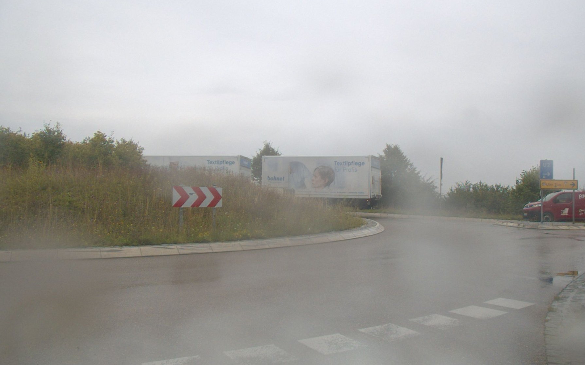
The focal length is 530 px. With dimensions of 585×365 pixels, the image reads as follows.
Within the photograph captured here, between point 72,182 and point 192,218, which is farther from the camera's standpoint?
point 72,182

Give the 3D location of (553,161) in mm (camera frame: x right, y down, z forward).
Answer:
(12677, -979, 25448)

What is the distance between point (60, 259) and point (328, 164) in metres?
24.0

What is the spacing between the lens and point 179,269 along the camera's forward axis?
9.27 m

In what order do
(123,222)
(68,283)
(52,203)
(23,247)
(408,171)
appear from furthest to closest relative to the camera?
(408,171) → (52,203) → (123,222) → (23,247) → (68,283)

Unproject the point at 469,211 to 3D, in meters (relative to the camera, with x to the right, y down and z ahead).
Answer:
(13.20, 2.05, 39.22)

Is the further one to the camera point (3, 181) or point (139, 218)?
point (3, 181)

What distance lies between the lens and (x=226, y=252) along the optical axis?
11.7 m

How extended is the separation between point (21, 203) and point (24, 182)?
2.32 ft

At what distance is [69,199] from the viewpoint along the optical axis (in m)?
14.8

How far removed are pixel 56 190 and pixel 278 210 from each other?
21.7 feet

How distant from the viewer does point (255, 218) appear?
46.5 ft

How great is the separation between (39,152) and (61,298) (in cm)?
1384

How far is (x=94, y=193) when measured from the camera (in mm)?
15149

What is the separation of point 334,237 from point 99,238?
245 inches

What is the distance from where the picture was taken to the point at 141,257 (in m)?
10.8

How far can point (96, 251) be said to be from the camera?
1051 cm

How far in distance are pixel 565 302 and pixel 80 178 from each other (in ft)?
44.7

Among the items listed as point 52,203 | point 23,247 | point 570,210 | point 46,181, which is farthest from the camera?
point 570,210

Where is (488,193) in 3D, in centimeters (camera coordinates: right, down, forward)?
(1747, 95, 4679)

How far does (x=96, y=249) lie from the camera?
35.1ft

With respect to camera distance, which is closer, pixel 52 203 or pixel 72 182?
pixel 52 203

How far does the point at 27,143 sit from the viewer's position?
71.8ft
